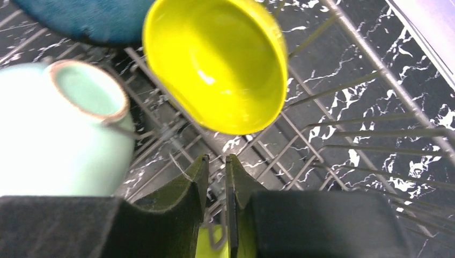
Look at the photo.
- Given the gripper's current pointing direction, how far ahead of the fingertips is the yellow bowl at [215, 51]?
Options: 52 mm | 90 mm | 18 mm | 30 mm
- 90 mm
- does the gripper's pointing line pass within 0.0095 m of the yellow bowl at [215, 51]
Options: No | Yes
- No
